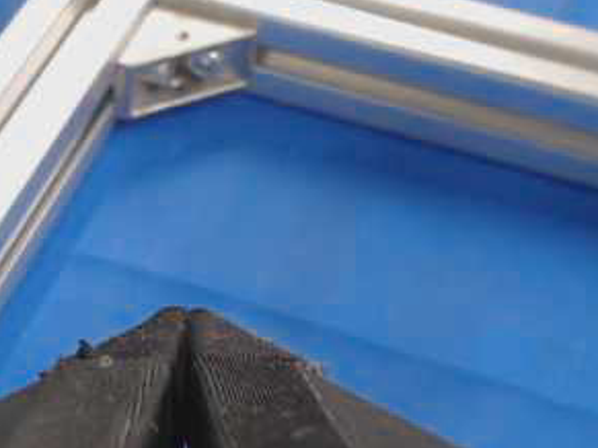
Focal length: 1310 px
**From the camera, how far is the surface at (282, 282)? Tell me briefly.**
Approximately 323 millimetres.

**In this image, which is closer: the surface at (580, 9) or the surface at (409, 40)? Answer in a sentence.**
It looks like the surface at (409, 40) is nearer.

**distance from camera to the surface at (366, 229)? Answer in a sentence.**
Its depth is about 341 millimetres.

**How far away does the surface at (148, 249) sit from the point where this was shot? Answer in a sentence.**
I'd say 326 millimetres.

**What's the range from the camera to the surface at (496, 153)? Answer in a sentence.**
The camera is 365 millimetres from the surface at (496, 153).

